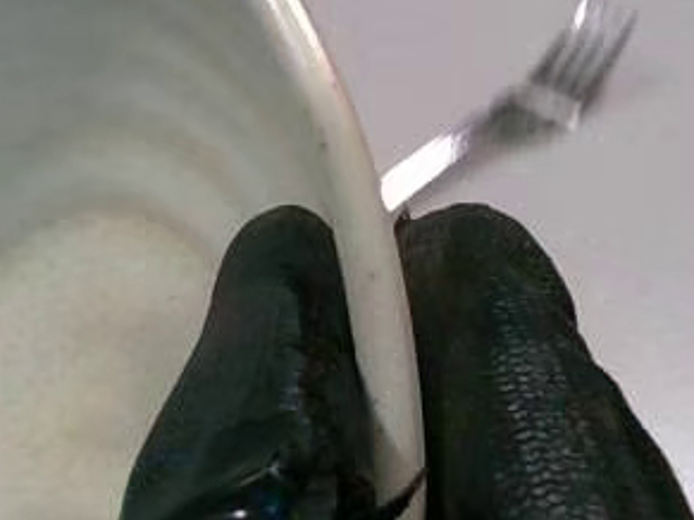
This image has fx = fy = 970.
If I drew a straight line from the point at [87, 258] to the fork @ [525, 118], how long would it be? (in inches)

10.3 in.

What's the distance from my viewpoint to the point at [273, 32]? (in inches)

3.0 in.

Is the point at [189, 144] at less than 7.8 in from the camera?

Yes.

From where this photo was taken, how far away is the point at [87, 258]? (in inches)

5.4 in.

